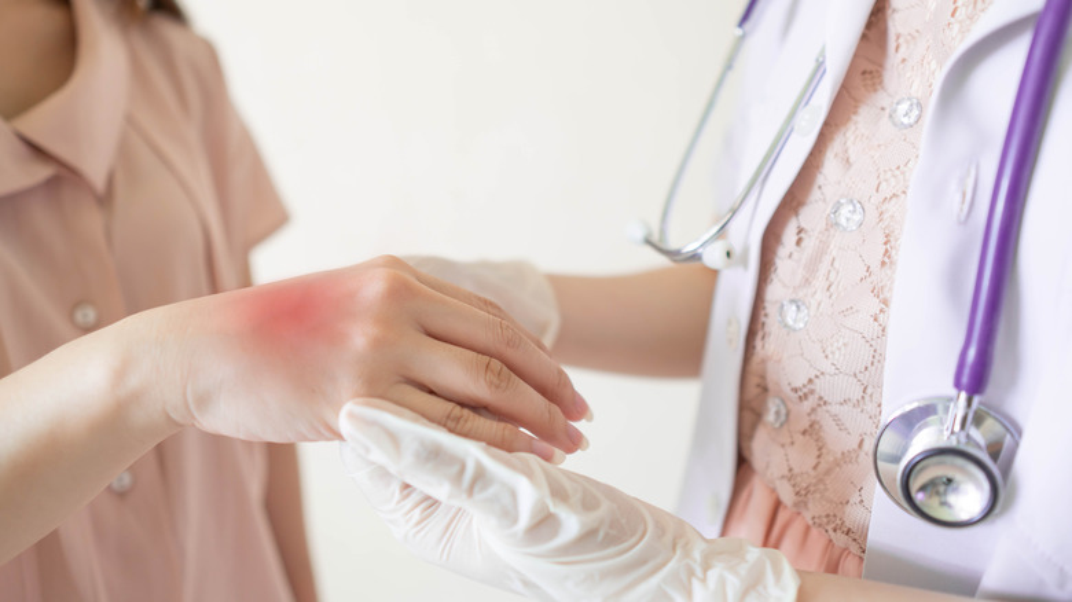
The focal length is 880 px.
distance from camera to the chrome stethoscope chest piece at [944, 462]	28.9 centimeters.
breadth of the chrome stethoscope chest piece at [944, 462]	4.5 centimeters.
